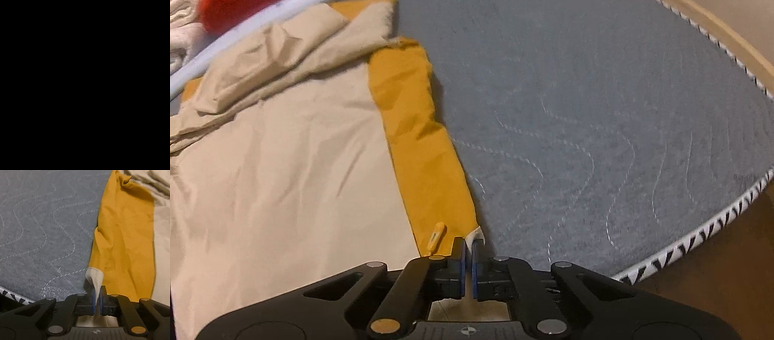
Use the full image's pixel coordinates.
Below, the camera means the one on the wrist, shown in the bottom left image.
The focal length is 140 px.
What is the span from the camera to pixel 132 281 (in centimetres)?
21.4

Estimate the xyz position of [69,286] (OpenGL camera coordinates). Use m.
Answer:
(-0.024, -0.049, -0.214)

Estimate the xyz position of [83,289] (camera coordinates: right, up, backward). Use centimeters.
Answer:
(-0.3, -5.3, -21.1)

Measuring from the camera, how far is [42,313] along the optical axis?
0.244ft

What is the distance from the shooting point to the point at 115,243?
23.4 centimetres

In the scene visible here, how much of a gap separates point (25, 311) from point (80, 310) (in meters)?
0.040

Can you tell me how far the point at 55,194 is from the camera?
31.7 cm

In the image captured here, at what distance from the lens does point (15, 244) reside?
0.804 ft

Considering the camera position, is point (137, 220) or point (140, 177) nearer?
point (137, 220)

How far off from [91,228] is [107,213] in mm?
43

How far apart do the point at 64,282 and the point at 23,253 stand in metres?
0.093

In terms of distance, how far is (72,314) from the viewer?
76 mm

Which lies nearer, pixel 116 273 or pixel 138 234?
pixel 116 273

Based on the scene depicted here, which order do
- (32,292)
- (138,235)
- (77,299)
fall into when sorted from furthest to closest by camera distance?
(138,235) → (32,292) → (77,299)

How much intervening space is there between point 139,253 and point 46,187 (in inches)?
11.13

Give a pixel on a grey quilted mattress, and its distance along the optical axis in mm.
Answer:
(26, 213), 283 mm

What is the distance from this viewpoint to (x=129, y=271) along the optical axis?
0.220 meters

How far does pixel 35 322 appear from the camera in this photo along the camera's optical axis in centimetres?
6.4
